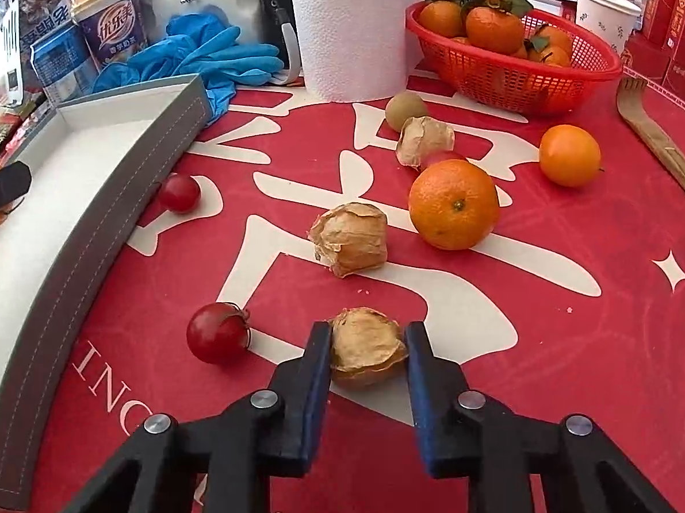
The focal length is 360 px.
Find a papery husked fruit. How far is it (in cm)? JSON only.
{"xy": [366, 344], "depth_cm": 10.5}
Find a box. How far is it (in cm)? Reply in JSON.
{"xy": [95, 216], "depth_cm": 13.8}
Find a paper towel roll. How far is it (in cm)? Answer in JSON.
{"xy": [347, 27], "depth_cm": 19.2}
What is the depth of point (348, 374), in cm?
10.3
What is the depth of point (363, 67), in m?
0.215
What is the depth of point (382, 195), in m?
0.177
